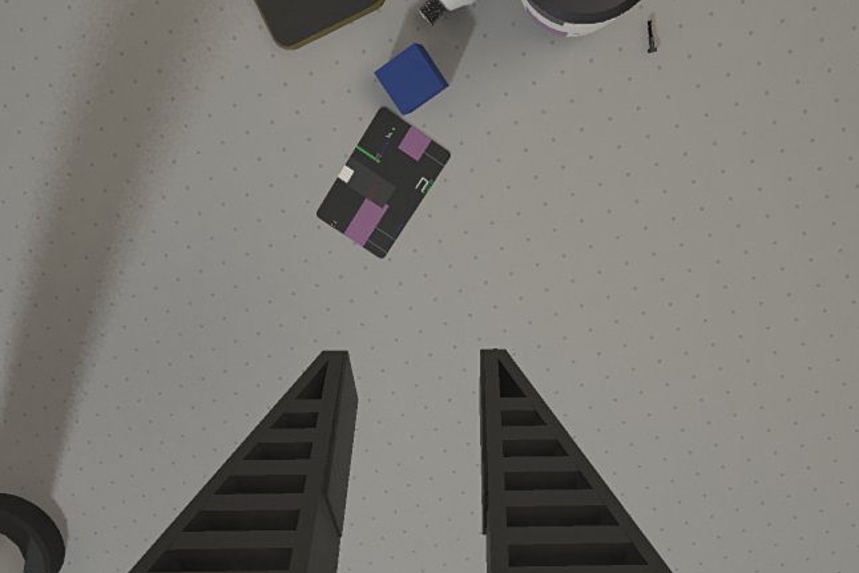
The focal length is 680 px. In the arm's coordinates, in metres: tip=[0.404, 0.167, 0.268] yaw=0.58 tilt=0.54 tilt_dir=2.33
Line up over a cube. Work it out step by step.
Cube: at (411, 79)
Spot straight below the gripper: (498, 167)
Gap right in the image ≈ -0.050 m
Gap up in the image ≈ 0.055 m
Image right, in the arm's axes = (cos(yaw), sin(yaw)) = (cos(0.58), sin(0.58)) = (0.836, 0.548)
Image up, in the arm's axes = (-sin(yaw), cos(yaw)) = (-0.548, 0.836)
Move = gap right × image right + gap up × image up = -0.050 × (0.836, 0.548) + 0.055 × (-0.548, 0.836) = (-0.072, 0.019) m
Target = tip + move = (0.404, 0.167) + (-0.072, 0.019) = (0.332, 0.186) m
Length of the move = √((-0.072)² + 0.019²) = 0.074 m
Lined up already (within 0.02 m)? 0.074 ≥ 0.02, so no
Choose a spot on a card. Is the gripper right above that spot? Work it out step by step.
Card: at (383, 182)
Spot straight below the gripper: (498, 167)
Gap right in the image ≈ -0.075 m
Gap up in the image ≈ -0.011 m
Image right, in the arm's axes = (cos(yaw), sin(yaw)) = (cos(0.58), sin(0.58)) = (0.836, 0.548)
Image up, in the arm's axes = (-sin(yaw), cos(yaw)) = (-0.548, 0.836)
Move = gap right × image right + gap up × image up = -0.075 × (0.836, 0.548) + (-0.011) × (-0.548, 0.836) = (-0.057, -0.050) m
Target = tip + move = (0.404, 0.167) + (-0.057, -0.050) = (0.347, 0.117) m
Length of the move = √((-0.057)² + (-0.050)²) = 0.076 m
Lined up (within 0.02 m)? 0.076 ≥ 0.02, so no
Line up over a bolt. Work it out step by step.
Bolt: at (650, 39)
Spot straight below the gripper: (498, 167)
Gap right in the image ≈ 0.089 m
Gap up in the image ≈ 0.078 m
Image right, in the arm's axes = (cos(yaw), sin(yaw)) = (cos(0.58), sin(0.58)) = (0.836, 0.548)
Image up, in the arm's axes = (-sin(yaw), cos(yaw)) = (-0.548, 0.836)
Move = gap right × image right + gap up × image up = 0.089 × (0.836, 0.548) + 0.078 × (-0.548, 0.836) = (0.032, 0.114) m
Target = tip + move = (0.404, 0.167) + (0.032, 0.114) = (0.436, 0.281) m
Length of the move = √(0.032² + 0.114²) = 0.118 m
Lined up already (within 0.02 m)? 0.118 ≥ 0.02, so no
